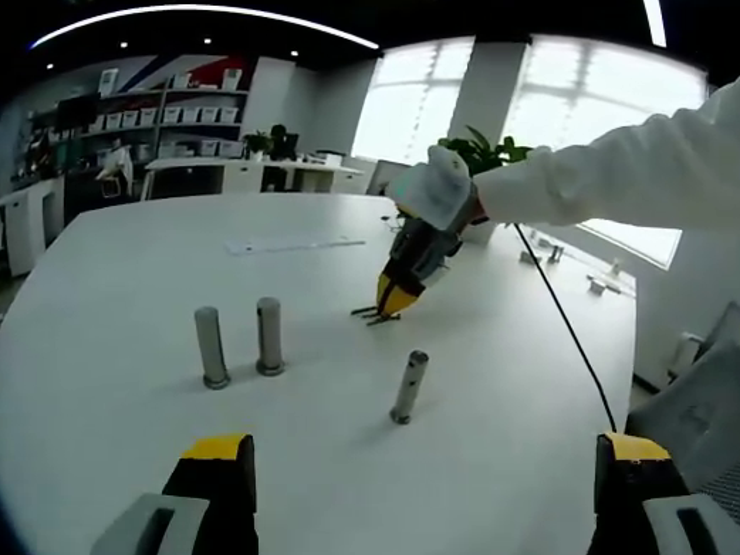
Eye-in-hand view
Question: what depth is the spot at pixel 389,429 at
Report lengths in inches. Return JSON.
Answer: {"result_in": 8.3}

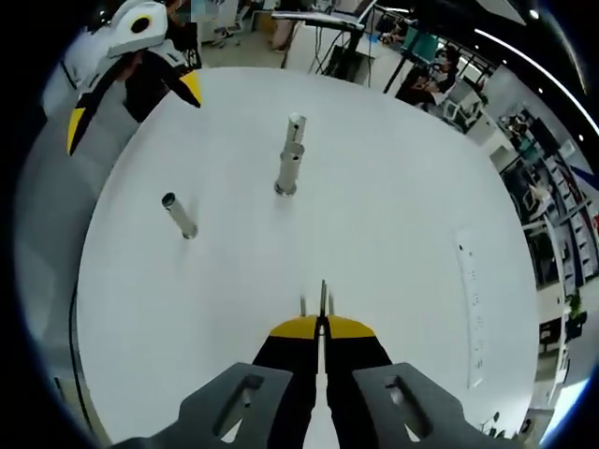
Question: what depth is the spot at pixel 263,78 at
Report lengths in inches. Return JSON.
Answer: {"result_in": 14.0}

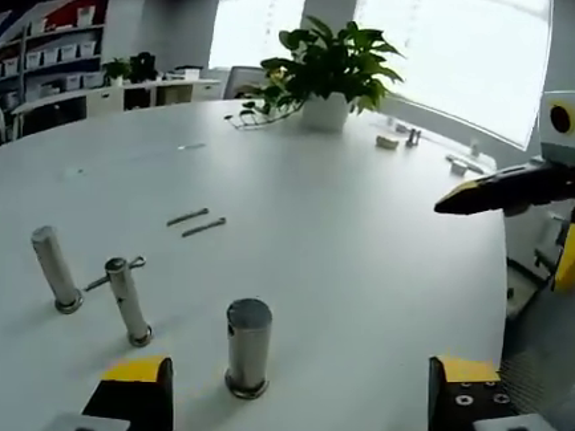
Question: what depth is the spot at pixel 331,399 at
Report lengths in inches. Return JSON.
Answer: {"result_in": 5.6}

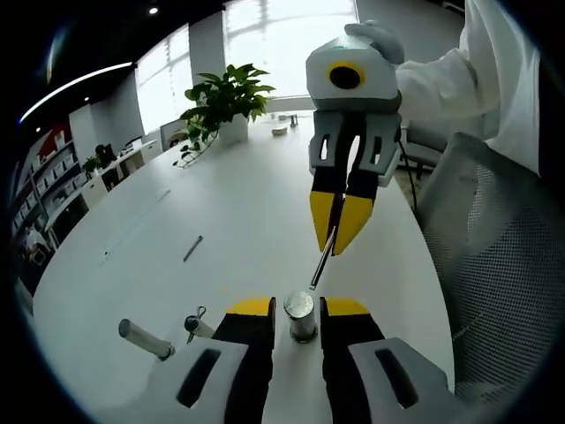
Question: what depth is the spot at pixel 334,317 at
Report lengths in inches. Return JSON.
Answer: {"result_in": 3.3}

